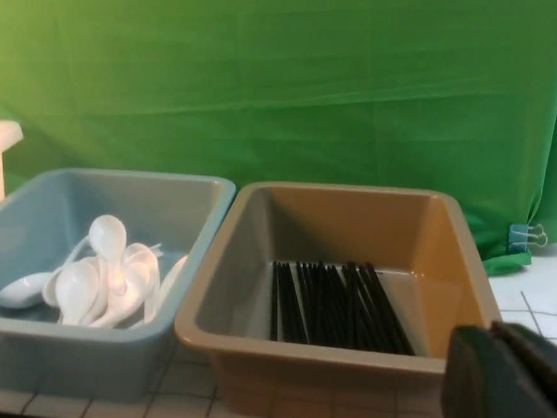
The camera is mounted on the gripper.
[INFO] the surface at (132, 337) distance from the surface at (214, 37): 32.1 centimetres
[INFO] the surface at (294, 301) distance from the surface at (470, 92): 27.4 centimetres
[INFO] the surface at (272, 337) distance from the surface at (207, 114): 24.6 centimetres
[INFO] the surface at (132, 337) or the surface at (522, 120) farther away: the surface at (522, 120)
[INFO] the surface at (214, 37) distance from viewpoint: 57.9 centimetres
